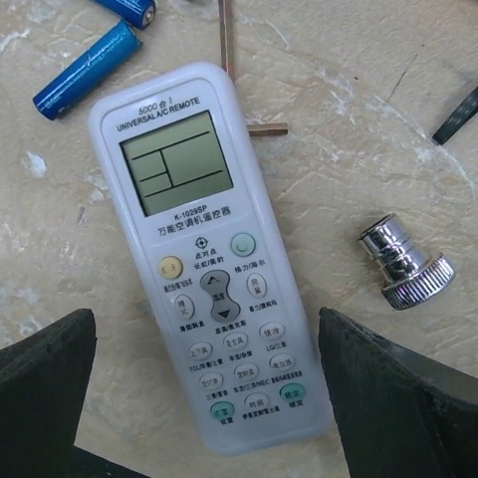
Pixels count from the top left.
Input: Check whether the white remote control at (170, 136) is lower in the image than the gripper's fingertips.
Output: no
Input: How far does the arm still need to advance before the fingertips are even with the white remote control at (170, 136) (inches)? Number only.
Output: 1.4
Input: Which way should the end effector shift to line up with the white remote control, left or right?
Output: left
